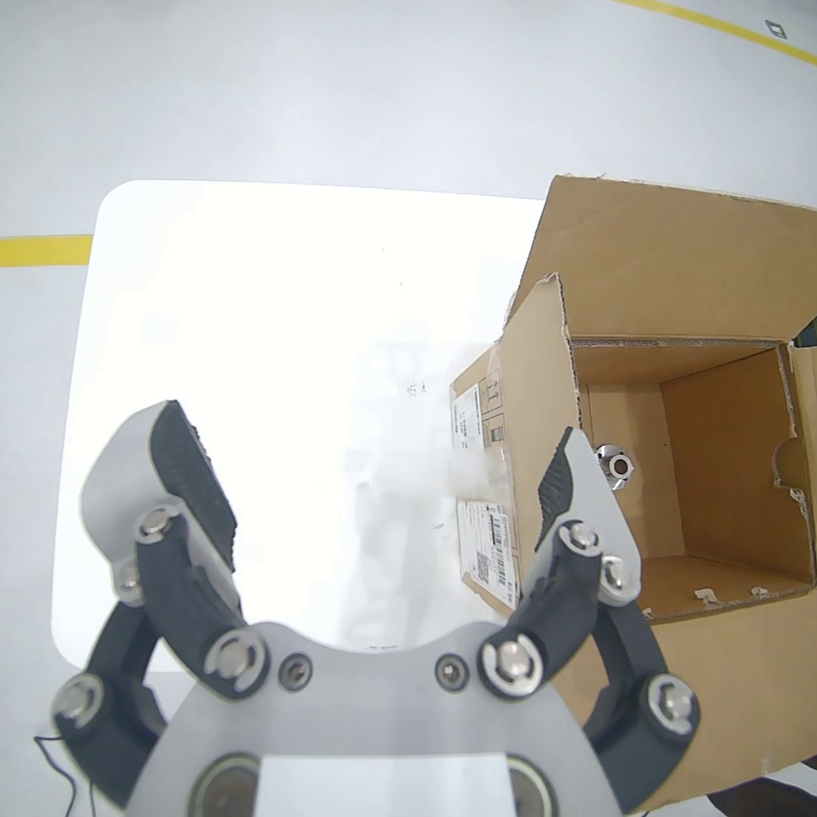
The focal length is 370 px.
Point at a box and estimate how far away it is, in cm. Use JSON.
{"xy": [655, 313], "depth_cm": 28.9}
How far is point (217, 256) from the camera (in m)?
0.46
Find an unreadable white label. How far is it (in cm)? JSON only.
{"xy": [483, 523], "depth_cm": 33.9}
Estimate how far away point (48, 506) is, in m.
0.95
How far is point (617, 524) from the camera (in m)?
0.09
